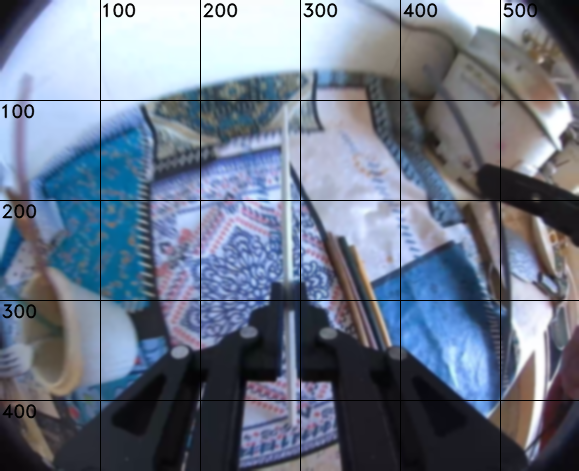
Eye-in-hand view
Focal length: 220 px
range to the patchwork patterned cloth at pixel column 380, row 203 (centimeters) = 24.7
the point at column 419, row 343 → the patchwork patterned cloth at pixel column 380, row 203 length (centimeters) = 16.5
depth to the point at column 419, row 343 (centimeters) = 18.1
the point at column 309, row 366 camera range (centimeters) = 6.5
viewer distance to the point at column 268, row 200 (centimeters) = 23.0
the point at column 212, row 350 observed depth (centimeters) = 6.9
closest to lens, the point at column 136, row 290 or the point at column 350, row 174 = point at column 136, row 290
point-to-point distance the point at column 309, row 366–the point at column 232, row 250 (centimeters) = 15.2
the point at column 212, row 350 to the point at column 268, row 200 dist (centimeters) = 17.9
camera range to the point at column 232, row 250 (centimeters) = 20.2
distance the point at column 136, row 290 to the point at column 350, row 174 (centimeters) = 26.9
